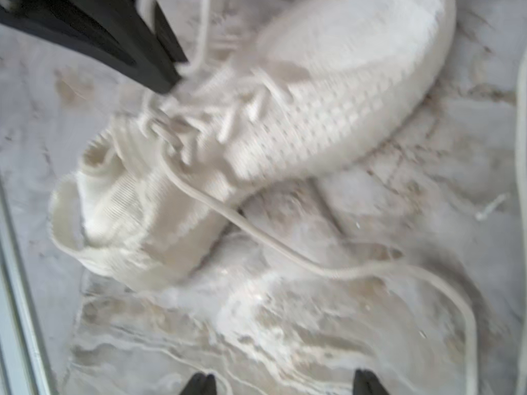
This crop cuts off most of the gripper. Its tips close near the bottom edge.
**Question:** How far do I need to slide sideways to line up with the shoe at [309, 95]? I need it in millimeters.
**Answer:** 11 mm right.

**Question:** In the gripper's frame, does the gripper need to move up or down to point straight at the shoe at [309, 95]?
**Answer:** Up.

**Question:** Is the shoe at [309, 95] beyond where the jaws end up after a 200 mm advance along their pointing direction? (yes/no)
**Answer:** No.

